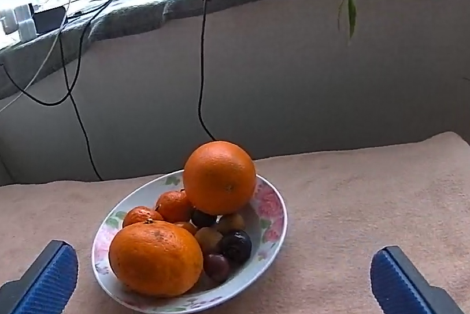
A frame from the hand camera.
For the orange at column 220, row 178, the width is 6.2 centimetres.
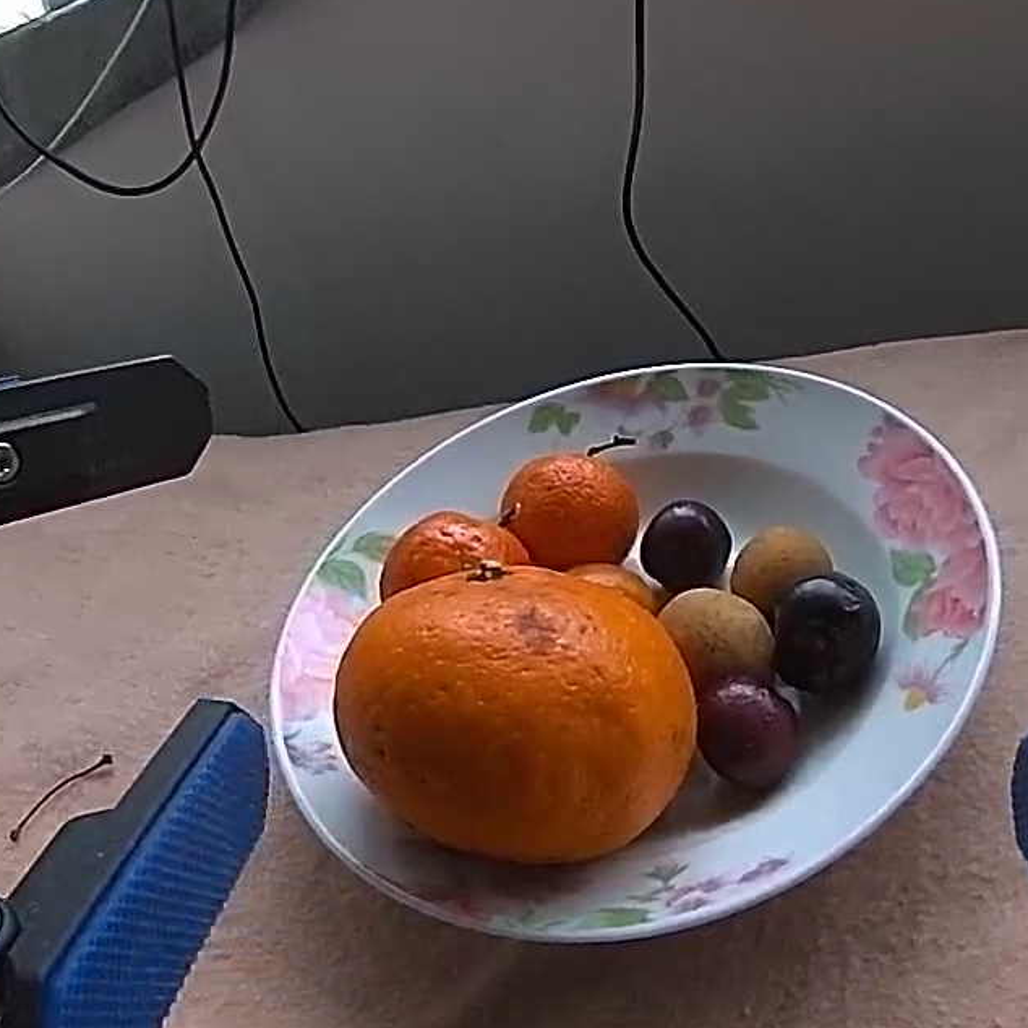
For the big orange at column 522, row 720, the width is 7.0 centimetres.
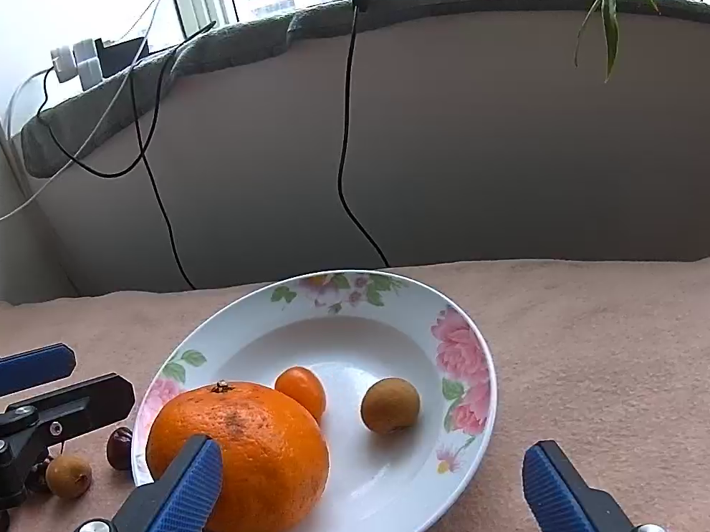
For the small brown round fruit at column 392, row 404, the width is 2.7 centimetres.
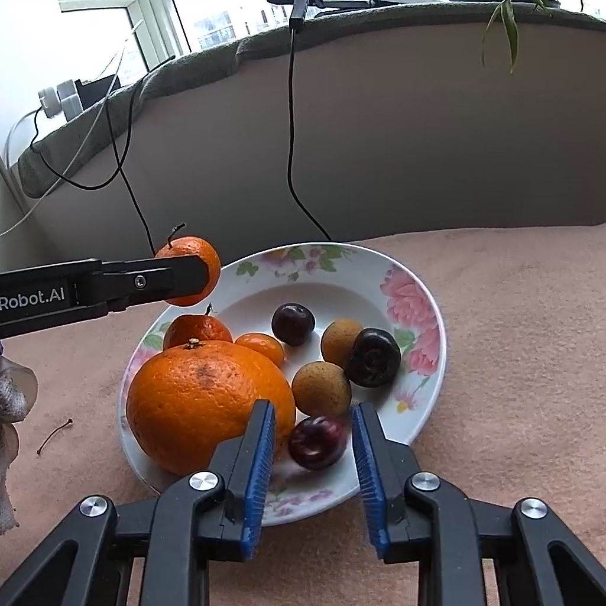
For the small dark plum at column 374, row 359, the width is 2.3 centimetres.
